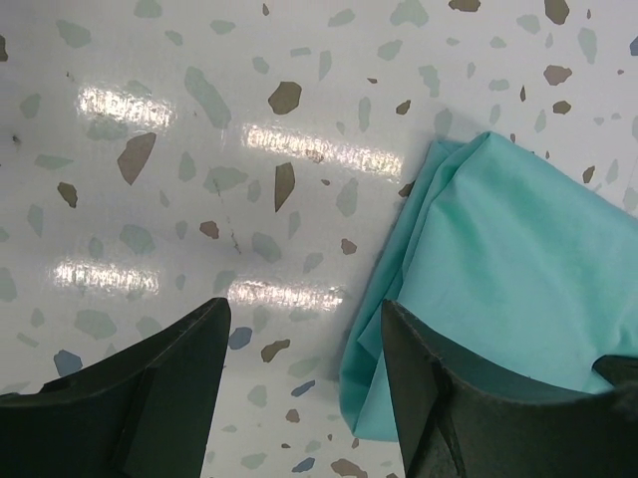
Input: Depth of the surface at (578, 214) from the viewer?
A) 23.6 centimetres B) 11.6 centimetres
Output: A) 23.6 centimetres
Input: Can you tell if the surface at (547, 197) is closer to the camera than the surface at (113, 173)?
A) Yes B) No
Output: B) No
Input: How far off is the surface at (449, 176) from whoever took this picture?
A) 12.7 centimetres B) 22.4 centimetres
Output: B) 22.4 centimetres
